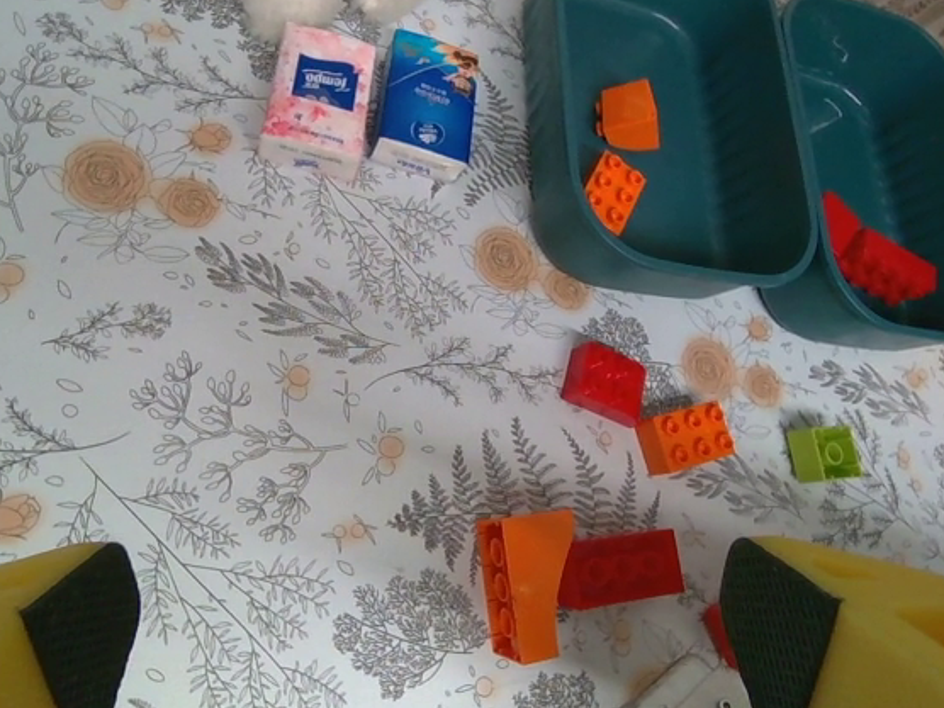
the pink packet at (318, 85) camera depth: 34.4 cm
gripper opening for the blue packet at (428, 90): 5.3 cm
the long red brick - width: 3.2 cm
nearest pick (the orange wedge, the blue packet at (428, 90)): the orange wedge
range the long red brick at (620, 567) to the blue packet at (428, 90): 26.9 cm
